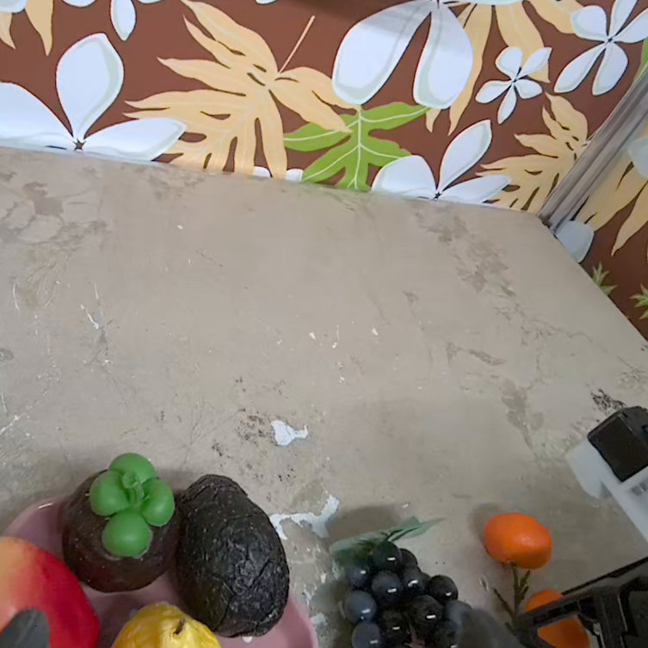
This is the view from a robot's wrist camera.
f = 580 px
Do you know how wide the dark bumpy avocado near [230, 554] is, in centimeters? About 5.7 centimeters across.
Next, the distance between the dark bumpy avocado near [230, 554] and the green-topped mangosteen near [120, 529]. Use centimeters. Roughly 5.6 centimeters in a straight line.
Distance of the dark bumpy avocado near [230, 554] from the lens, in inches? 11.5 inches.
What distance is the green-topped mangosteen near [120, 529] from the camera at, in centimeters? It's 28.0 centimeters away.
